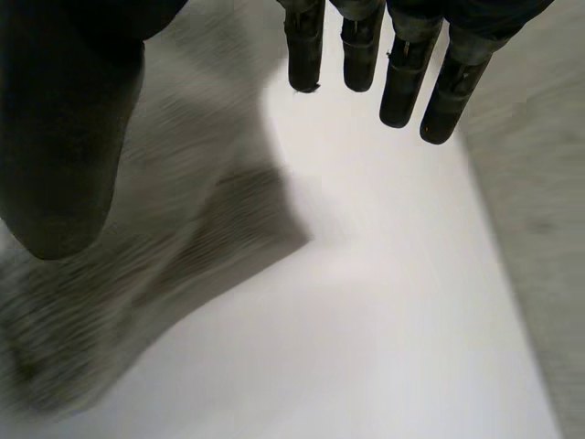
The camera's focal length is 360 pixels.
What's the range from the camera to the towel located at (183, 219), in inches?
About 8.7 in from the camera.

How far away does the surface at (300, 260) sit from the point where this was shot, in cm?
Roughly 28.4 cm from the viewpoint.

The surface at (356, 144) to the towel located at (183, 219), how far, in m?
Somewhere around 0.242 m.

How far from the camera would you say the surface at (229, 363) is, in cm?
It's about 21.6 cm away.

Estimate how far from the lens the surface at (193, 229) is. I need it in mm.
Somewhere near 227 mm.

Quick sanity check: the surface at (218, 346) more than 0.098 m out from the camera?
yes

